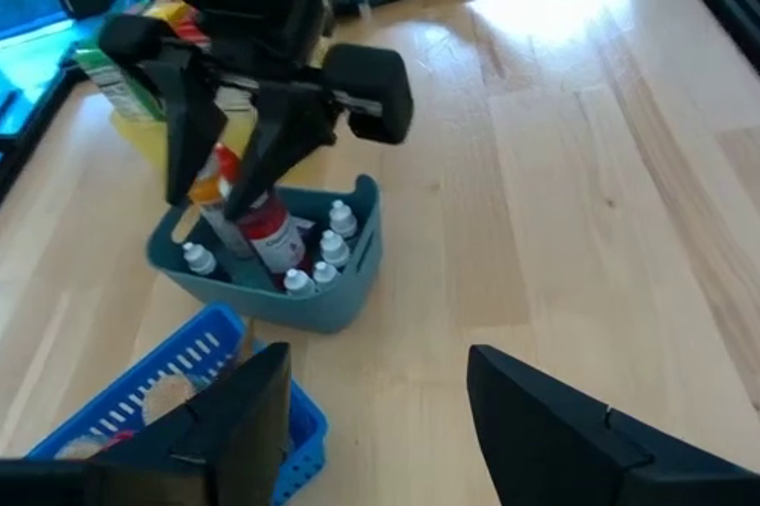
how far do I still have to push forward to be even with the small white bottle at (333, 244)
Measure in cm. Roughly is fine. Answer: ~21 centimetres
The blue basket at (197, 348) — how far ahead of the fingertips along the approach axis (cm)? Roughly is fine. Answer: ~17 centimetres
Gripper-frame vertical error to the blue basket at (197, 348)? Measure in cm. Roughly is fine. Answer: down 9 centimetres
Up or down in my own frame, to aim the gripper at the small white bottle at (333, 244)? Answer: down
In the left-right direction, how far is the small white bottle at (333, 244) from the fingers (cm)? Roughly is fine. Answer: 1 centimetre to the left
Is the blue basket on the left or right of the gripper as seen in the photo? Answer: left
